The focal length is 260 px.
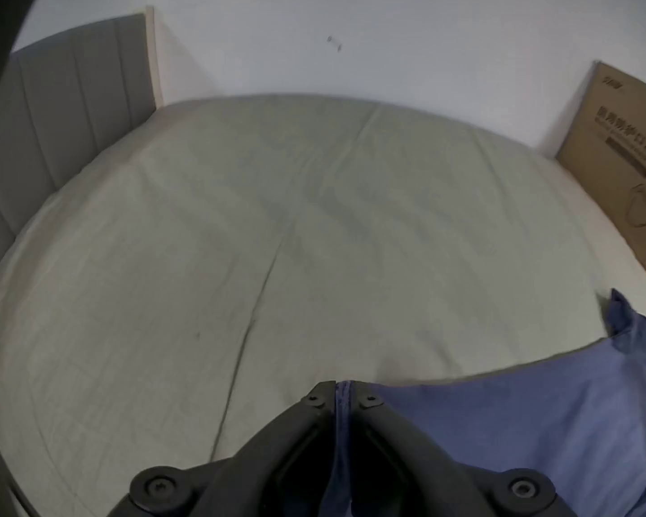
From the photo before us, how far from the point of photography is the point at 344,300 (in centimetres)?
20.2

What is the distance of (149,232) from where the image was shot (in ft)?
0.805

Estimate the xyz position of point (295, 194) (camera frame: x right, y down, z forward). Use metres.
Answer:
(-0.033, -0.075, 0.295)

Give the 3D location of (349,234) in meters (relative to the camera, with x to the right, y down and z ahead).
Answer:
(0.026, -0.024, 0.255)

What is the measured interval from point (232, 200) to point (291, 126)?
263 mm

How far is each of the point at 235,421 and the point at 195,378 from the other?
4.2cm

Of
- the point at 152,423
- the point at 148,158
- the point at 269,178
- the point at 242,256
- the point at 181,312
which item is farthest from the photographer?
the point at 148,158

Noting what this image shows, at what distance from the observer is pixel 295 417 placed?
7.5 centimetres

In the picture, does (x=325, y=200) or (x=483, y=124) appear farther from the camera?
(x=483, y=124)

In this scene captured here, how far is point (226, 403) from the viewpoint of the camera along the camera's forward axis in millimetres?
144

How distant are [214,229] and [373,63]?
70.4 cm

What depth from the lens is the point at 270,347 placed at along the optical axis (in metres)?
0.173

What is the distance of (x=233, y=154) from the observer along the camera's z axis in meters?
0.366

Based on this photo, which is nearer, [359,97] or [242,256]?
[242,256]

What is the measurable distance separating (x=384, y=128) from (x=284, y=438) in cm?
55.9

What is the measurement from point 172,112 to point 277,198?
0.620 m

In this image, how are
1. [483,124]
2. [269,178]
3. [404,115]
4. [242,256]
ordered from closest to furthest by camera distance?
[242,256] → [269,178] → [404,115] → [483,124]

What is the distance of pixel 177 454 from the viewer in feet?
0.378

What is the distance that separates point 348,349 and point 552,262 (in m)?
0.313

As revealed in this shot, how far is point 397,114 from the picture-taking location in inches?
23.36

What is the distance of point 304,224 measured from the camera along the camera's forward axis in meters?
0.261

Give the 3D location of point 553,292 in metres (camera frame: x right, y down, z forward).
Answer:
(0.276, 0.037, 0.219)

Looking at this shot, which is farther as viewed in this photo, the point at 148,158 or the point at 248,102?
the point at 248,102
